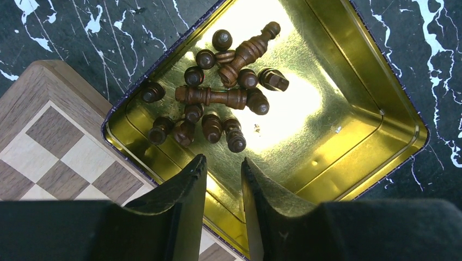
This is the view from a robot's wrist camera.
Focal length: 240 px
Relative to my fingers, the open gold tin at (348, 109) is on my right.
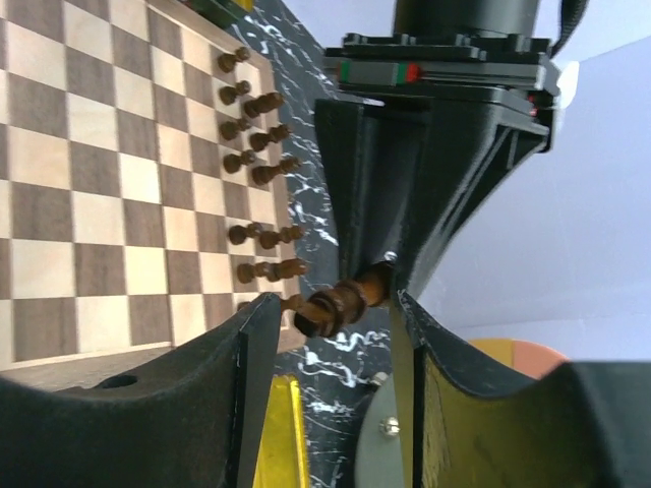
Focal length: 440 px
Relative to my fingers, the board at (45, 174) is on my left.
